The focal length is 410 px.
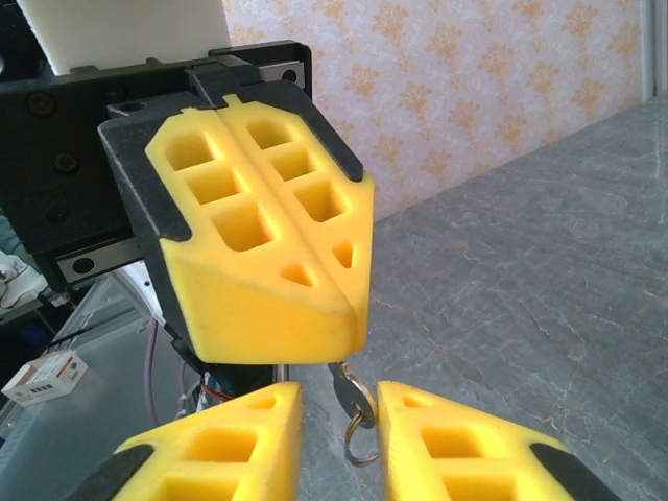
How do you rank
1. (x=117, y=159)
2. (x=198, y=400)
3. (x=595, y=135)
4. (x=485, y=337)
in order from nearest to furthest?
(x=117, y=159) < (x=485, y=337) < (x=198, y=400) < (x=595, y=135)

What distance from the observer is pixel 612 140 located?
61.8 cm

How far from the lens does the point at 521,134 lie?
0.73 meters

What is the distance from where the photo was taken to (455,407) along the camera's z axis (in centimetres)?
7.7

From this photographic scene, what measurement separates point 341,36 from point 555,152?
0.39 m

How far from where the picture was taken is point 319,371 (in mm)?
491

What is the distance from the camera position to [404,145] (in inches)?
28.23

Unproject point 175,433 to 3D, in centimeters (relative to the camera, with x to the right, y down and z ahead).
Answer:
(-2.7, 3.1, 6.8)

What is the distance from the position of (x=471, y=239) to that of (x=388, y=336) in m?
0.19

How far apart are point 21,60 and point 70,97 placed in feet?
0.41

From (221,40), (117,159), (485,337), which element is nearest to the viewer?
(117,159)

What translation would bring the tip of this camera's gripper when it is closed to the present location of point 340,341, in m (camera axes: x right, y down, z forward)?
(0.000, -0.017, -0.013)

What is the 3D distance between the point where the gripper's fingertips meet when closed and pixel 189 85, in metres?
0.09

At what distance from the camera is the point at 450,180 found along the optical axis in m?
0.76

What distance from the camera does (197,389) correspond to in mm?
556

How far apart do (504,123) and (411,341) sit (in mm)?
463

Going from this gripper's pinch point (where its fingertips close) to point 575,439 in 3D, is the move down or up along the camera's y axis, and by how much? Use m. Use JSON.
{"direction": "down", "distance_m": 0.115}

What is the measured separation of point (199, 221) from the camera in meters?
0.08

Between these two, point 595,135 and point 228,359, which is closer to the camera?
point 228,359

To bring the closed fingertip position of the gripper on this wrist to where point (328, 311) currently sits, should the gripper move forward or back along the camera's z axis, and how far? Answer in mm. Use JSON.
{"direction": "back", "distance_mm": 17}

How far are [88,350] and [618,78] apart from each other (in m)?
1.10

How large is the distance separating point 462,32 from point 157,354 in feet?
2.36

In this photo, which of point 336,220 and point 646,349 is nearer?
point 336,220

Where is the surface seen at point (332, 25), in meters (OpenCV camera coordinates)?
(-0.009, -0.335, 0.614)

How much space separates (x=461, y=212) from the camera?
0.63 meters

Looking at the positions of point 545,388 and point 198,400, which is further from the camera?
point 198,400

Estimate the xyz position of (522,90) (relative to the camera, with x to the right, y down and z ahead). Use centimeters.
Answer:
(31.5, -26.8, 69.3)
